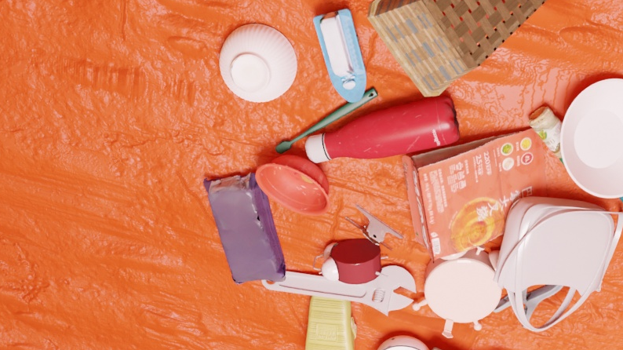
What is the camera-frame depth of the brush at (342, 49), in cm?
105.2
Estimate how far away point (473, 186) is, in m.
1.086
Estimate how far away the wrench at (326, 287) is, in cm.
125.6
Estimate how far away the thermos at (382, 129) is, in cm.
110.5
